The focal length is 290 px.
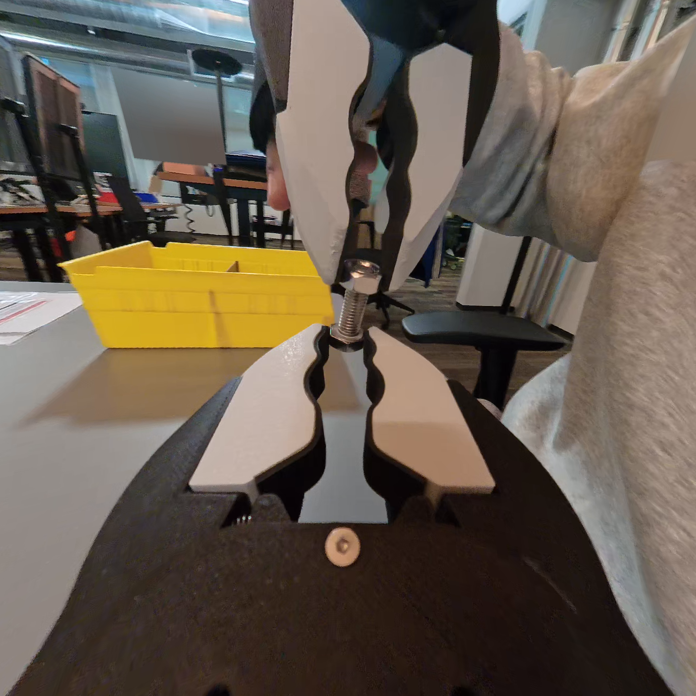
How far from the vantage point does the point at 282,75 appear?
0.092 meters

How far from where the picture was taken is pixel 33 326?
399mm

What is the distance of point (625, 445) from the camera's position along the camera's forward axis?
0.526 ft

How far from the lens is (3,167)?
2.451 ft

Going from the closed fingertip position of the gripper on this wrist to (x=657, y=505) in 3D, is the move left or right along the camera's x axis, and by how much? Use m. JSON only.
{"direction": "right", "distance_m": 0.153}

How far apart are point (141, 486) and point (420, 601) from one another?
0.060m

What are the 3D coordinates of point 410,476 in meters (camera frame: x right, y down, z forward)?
(0.014, 0.029, 0.065)

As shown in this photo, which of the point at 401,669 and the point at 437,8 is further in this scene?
the point at 437,8

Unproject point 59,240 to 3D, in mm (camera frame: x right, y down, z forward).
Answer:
(-886, -329, 897)

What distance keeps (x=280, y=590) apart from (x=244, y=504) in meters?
0.021

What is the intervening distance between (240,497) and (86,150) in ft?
21.946

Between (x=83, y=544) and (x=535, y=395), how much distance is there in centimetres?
35.9

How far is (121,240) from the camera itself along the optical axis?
3.574 meters

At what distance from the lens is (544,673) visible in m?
0.038

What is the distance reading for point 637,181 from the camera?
0.671 feet

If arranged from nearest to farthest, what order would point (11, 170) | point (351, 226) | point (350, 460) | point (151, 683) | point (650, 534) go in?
point (151, 683) → point (351, 226) → point (650, 534) → point (350, 460) → point (11, 170)

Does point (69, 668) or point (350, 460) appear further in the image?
point (350, 460)

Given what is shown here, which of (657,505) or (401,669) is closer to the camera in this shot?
(401,669)

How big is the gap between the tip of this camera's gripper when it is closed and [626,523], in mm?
181

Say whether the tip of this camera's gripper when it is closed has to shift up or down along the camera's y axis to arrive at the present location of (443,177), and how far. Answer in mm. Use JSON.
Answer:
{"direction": "up", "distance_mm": 56}

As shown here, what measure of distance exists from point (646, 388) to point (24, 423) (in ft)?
1.445

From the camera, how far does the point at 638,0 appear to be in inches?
79.31

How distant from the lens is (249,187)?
151.3 cm

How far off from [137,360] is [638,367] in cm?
45.2

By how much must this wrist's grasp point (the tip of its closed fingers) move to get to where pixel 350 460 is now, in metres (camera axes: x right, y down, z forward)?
(0.003, 0.100, 0.091)

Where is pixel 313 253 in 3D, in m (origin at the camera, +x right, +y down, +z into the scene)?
(-0.013, -0.035, 0.107)

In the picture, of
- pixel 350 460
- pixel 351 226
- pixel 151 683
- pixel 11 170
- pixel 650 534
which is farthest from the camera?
pixel 11 170
